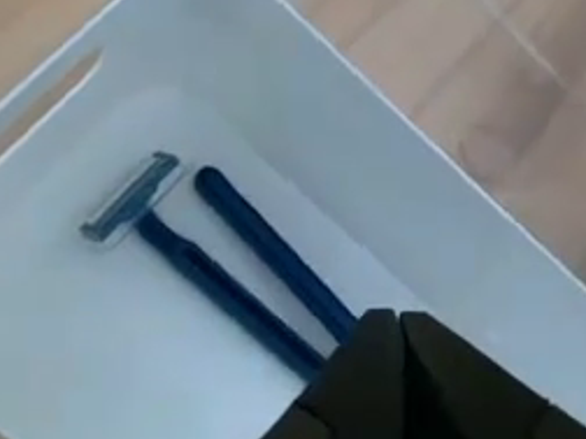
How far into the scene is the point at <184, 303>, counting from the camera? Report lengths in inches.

~10.6in

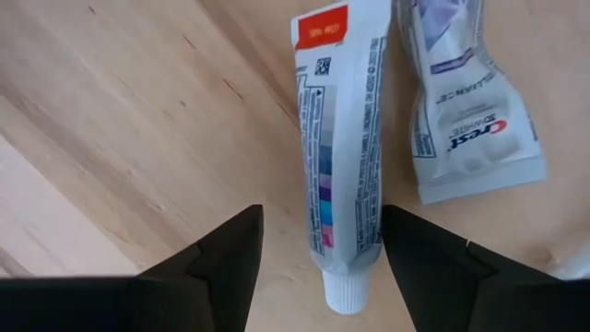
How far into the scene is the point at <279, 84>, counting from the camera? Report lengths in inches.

~4.0in

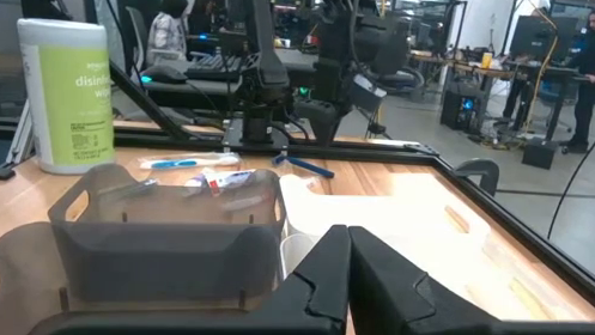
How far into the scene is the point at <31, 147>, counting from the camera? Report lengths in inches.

~26.1in

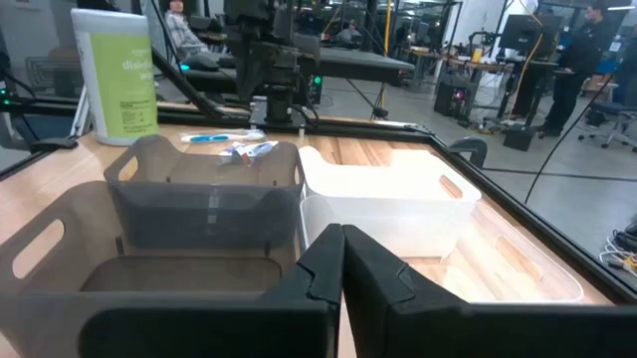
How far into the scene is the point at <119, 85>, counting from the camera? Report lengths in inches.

~20.3in

